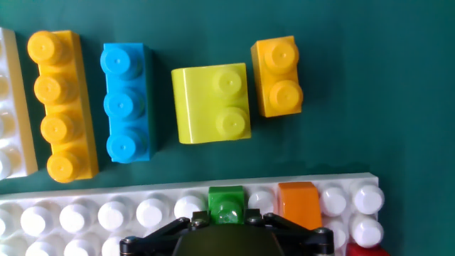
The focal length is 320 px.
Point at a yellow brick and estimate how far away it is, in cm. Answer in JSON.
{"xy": [52, 47], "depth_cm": 25.1}
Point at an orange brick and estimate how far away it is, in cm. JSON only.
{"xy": [299, 196], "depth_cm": 27.8}
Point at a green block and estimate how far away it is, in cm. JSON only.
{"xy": [226, 196], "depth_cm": 23.5}
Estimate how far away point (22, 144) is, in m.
0.282
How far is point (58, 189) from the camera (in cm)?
30.7
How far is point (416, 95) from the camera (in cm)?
31.7
